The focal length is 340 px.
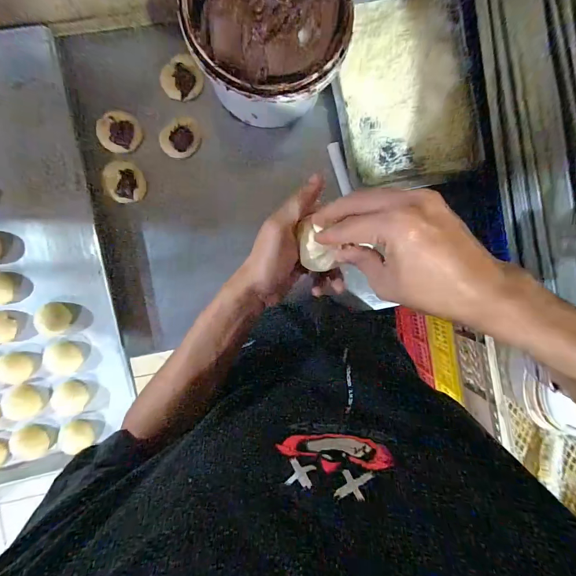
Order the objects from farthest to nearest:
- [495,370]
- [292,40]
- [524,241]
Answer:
[495,370] → [524,241] → [292,40]

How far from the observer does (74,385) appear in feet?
1.98

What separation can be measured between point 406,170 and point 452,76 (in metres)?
0.17

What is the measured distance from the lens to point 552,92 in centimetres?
40.1

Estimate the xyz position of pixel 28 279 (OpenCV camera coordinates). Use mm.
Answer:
(-447, -16, 591)

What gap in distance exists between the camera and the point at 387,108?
0.60 m

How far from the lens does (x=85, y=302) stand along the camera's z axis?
601 millimetres

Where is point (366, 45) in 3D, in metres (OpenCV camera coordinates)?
(0.137, -0.423, 0.567)

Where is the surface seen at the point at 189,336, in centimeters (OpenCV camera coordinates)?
(-9.6, 4.7, 33.8)

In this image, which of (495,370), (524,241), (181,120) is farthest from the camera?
(495,370)

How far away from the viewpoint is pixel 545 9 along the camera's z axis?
0.39m

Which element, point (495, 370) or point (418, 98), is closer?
point (418, 98)

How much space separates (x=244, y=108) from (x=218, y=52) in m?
0.14

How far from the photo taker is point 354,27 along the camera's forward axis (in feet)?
1.83

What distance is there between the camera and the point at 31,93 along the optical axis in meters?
0.56

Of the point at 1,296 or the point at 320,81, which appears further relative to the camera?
the point at 1,296

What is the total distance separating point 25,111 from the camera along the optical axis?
0.56 m

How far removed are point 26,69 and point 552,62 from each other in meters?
0.78

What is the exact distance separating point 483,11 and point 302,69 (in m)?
0.30

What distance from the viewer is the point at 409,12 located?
551mm

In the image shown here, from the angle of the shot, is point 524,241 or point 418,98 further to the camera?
point 418,98

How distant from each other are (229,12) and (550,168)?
0.45m

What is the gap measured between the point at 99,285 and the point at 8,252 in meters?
0.16
